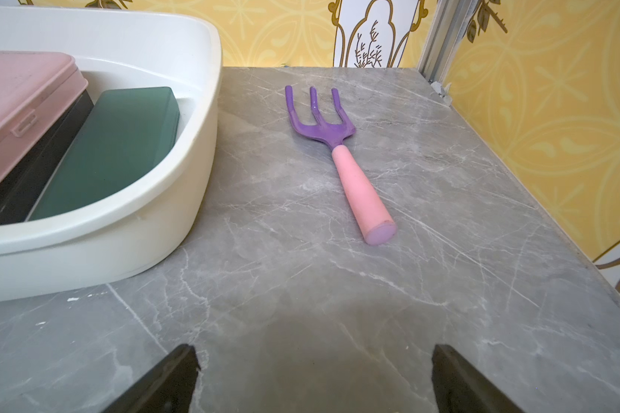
Question: How far must the end effector travel sideways and vertically to aim directly at the green case at pixel <124, 140>? Answer in millimetres.
Answer: 160 millimeters left, 44 millimeters up

Question: Determine the displacement, expressed in the gripper frame, that brings the fingertips to the pink case at pixel <9, 92>. Answer in millimetres.
Answer: 235 millimeters left, 79 millimeters up, 151 millimeters forward

Question: Which direction and how far sideways to align the fingertips with the pink handle at pixel <375, 223>? Answer in millimetres.
Answer: 50 millimeters right

